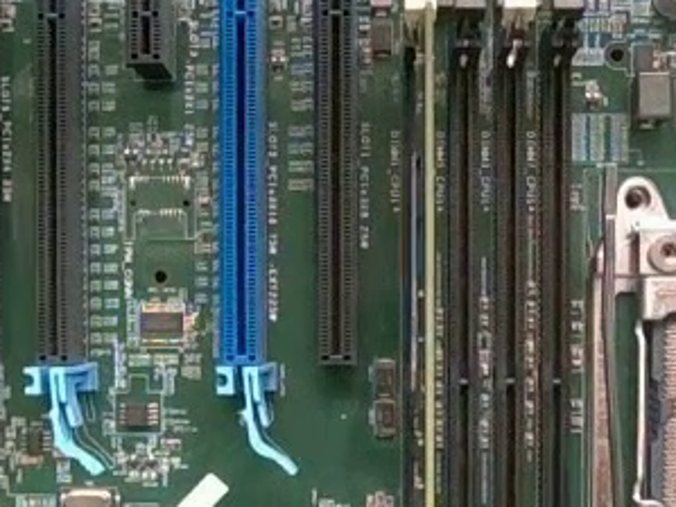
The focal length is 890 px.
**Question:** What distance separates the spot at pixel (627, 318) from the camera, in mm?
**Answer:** 197 millimetres

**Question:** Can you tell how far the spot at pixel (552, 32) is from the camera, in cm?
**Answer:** 19.3 centimetres

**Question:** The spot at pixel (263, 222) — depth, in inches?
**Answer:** 7.9 inches

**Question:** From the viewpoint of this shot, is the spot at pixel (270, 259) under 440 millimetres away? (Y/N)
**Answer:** Y

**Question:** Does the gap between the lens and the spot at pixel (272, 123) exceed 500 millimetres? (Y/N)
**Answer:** N

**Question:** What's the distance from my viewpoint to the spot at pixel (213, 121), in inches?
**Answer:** 8.1 inches

